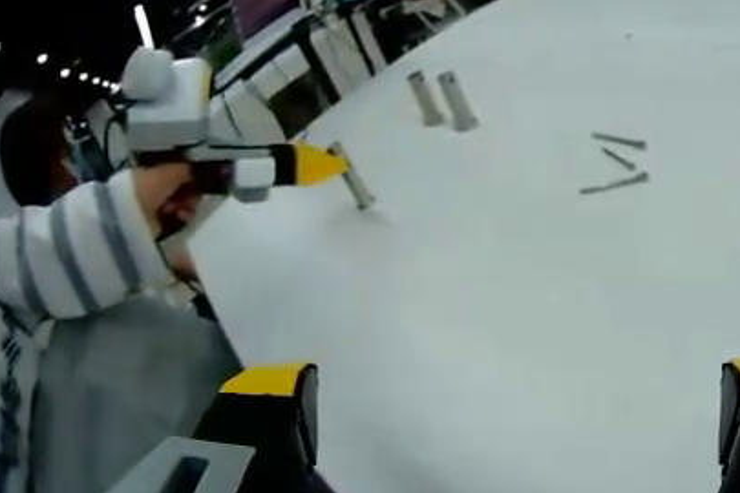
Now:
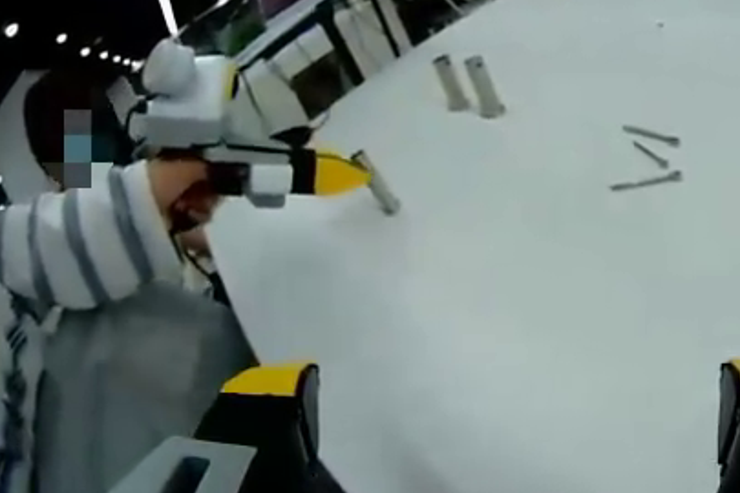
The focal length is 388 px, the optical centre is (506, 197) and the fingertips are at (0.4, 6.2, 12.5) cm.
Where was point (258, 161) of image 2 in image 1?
[241, 157]
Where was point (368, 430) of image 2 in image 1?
[360, 436]
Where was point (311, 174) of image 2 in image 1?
[292, 165]
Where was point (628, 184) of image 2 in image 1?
[597, 187]
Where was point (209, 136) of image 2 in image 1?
[190, 138]
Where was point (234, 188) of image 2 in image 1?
[219, 188]
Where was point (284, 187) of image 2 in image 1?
[267, 179]
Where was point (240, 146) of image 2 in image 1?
[222, 146]
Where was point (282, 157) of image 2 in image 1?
[263, 152]
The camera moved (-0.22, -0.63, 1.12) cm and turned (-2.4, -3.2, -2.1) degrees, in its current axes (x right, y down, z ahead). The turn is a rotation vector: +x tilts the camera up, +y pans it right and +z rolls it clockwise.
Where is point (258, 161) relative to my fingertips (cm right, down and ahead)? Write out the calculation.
Match in image 1: (241, 157)
Lens distortion: too large to triangulate
Estimated depth ≈ 22.9 cm
Right of the camera ≈ -17.2 cm
Down from the camera ≈ -2.5 cm
From the fingertips = (right, down, depth) - fingertips = (-17.2, -2.5, 22.9) - (0.4, 6.2, 12.5) = (-17.6, -8.7, 10.4) cm
Would the fingertips close on that exact spot? no
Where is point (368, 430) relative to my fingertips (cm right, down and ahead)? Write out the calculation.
Match in image 1: (360, 436)
Lens distortion: noticeable, but triangulation still works here
Without the rotation = (360, 436) rotated by (2.4, 3.2, 2.1) degrees = (379, 405)
Parallax in y = 405 - 430 = -25 px
Pixels from centre = 405 - 197 = 208 px
Depth = (focal length · move down - pixels from centre · move ahead) / parallax = (388 · (-0.63) - 208 · 1.12) / (-25) = (-244.44 - 232.96) / (-25) = -477.4 / (-25) = 19.1 cm
Right of the camera ≈ -8.2 cm
Down from the camera ≈ 13.9 cm
From the fingertips = (right, down, depth) - fingertips = (-8.2, 13.9, 19.1) - (0.4, 6.2, 12.5) = (-8.6, 7.7, 6.6) cm
Would the fingertips close on that exact spot? no
